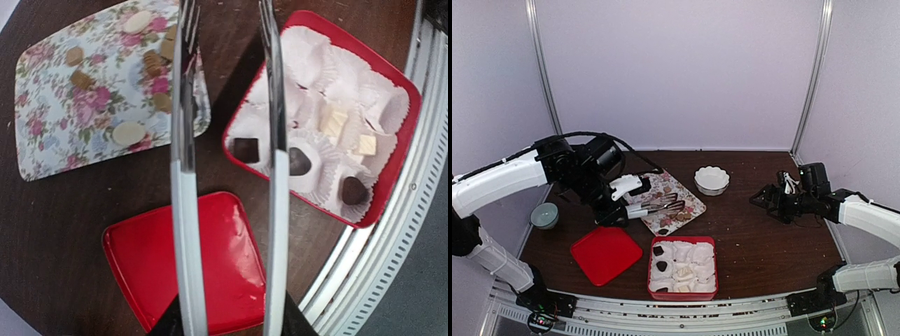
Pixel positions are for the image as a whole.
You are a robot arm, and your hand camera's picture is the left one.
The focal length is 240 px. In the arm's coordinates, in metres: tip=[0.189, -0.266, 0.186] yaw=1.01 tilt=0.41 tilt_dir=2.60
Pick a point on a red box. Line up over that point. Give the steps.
Red box: at (402, 140)
Spot straight below the gripper: (234, 218)
Error right in the image: about 0.195 m
Error up in the image: about 0.092 m
Image right, in the arm's axes = (cos(yaw), sin(yaw)) = (cos(1.01), sin(1.01)) = (0.532, 0.847)
Image up, in the arm's axes = (-sin(yaw), cos(yaw)) = (-0.847, 0.532)
Move = error right * image right + error up * image up = 0.195 * (0.532, 0.847) + 0.092 * (-0.847, 0.532) = (0.026, 0.214) m
New position = tip + move = (0.189, -0.266) + (0.026, 0.214) = (0.215, -0.052) m
Distance to move = sqrt(0.026^2 + 0.214^2) = 0.216 m
Lined up before moving (within 0.02 m)? 0.216 >= 0.02, so no
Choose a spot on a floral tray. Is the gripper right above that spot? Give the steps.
Floral tray: at (55, 140)
Spot straight below the gripper: (234, 218)
Error right in the image: about -0.246 m
Error up in the image: about 0.098 m
Image right, in the arm's axes = (cos(yaw), sin(yaw)) = (cos(1.01), sin(1.01)) = (0.532, 0.847)
Image up, in the arm's axes = (-sin(yaw), cos(yaw)) = (-0.847, 0.532)
Move = error right * image right + error up * image up = -0.246 * (0.532, 0.847) + 0.098 * (-0.847, 0.532) = (-0.214, -0.156) m
New position = tip + move = (0.189, -0.266) + (-0.214, -0.156) = (-0.025, -0.422) m
Distance to move = sqrt((-0.214)^2 + (-0.156)^2) = 0.265 m
Lined up (within 0.02 m)? 0.265 >= 0.02, so no
